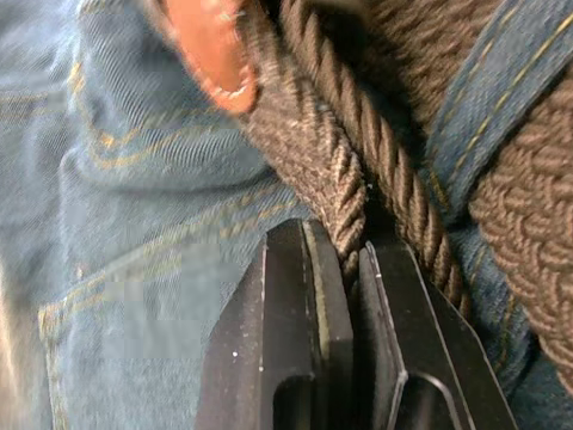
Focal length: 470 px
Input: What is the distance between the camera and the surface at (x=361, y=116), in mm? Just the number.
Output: 80
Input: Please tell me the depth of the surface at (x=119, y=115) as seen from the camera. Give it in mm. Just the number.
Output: 121
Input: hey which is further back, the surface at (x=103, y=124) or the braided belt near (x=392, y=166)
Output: surface at (x=103, y=124)
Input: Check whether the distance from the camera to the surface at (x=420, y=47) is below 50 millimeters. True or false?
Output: False
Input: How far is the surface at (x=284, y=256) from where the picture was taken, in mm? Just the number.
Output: 71
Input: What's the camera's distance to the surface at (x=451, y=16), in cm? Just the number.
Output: 7.9
